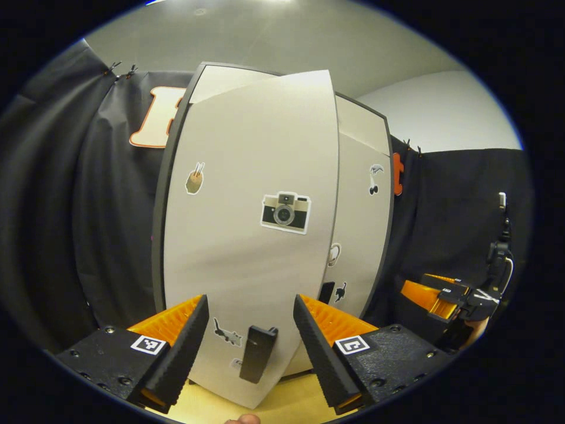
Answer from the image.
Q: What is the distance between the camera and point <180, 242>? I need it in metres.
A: ~0.240 metres
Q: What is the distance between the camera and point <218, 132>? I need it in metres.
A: ~0.225 metres
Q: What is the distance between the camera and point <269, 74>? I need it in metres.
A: ~0.325 metres
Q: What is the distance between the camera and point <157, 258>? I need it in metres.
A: ~0.252 metres
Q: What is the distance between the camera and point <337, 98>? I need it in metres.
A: ~0.390 metres
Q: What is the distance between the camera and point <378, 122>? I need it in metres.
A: ~0.437 metres
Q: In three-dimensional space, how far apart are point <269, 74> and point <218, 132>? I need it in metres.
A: ~0.266 metres
